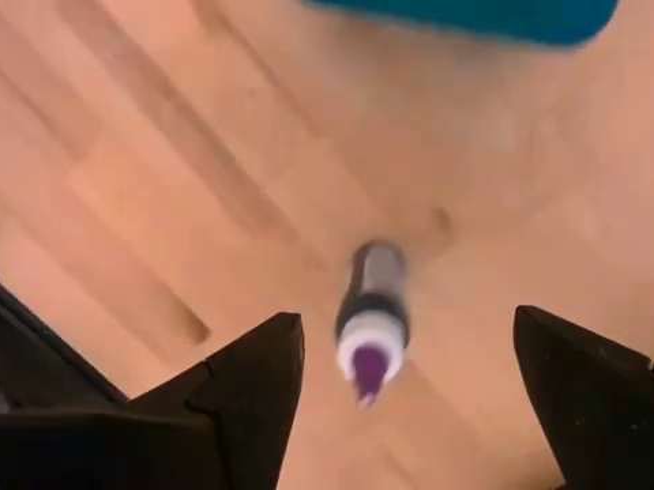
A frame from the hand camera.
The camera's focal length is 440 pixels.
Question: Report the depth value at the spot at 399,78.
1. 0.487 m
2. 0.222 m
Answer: 2.

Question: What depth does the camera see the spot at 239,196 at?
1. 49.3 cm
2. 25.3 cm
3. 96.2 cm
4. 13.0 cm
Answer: 2.

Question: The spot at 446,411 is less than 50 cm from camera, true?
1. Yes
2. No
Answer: 1.

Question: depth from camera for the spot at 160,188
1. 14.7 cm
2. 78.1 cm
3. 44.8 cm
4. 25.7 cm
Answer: 4.

